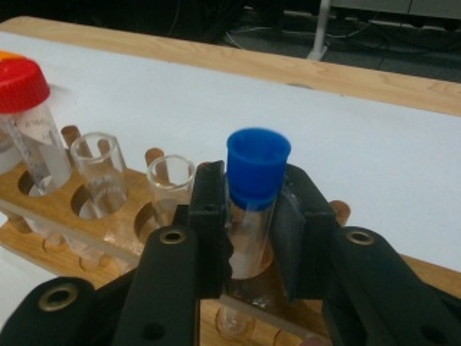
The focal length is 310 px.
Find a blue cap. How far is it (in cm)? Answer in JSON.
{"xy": [258, 147], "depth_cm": 7.5}
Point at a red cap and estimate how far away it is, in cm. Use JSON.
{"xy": [10, 82], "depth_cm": 10.0}
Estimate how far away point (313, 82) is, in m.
0.363
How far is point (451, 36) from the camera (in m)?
1.651
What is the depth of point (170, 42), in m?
0.462
